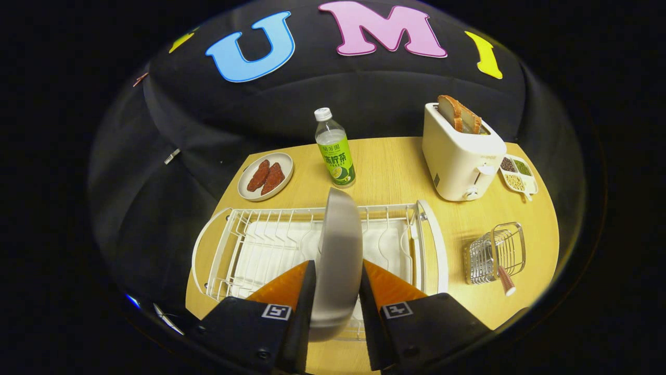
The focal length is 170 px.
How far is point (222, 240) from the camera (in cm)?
28.1
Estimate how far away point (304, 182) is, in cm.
44.2
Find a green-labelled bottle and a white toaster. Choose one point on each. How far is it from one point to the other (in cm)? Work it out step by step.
Green-labelled bottle: pixel (335, 151), depth ≈ 30.7 cm
White toaster: pixel (460, 156), depth ≈ 21.6 cm
Offset across the image ≈ 20.1 cm
Depth offset = 30.7 - 21.6 = 9.1 cm
Straight-line distance = √(offset across the image² + depth offset²) = √(20.1² + 9.1²) = 22.1 cm
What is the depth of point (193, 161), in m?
0.597
